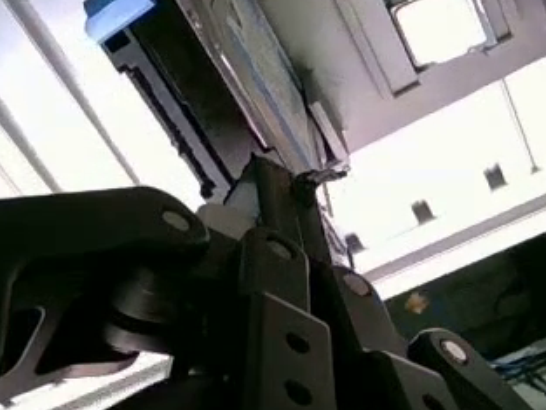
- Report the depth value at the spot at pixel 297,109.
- 25.3 cm
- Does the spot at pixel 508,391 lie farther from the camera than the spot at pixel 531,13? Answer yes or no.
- No
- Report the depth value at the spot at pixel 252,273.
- 10.9 cm
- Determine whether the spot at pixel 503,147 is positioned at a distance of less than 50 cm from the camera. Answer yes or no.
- Yes
